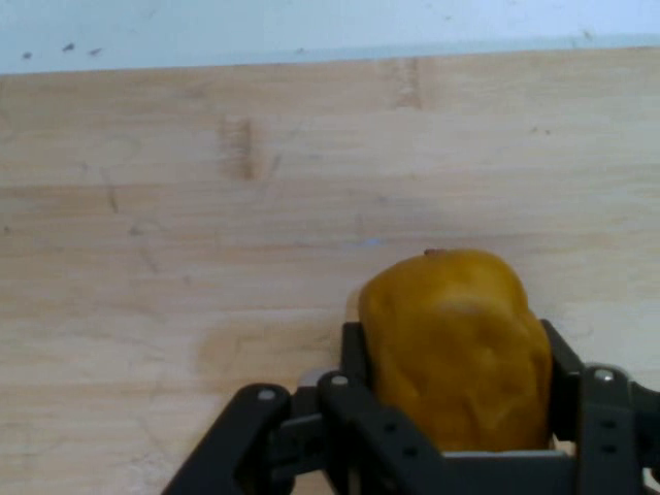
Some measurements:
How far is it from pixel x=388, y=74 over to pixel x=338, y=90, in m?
0.020 m
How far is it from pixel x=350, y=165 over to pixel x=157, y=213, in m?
0.075 m
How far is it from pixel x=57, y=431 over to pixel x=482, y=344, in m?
0.157 m
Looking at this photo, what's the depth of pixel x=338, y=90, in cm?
24.1 cm
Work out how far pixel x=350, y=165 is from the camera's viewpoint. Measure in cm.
23.5 cm
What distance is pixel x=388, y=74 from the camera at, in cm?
24.1 cm
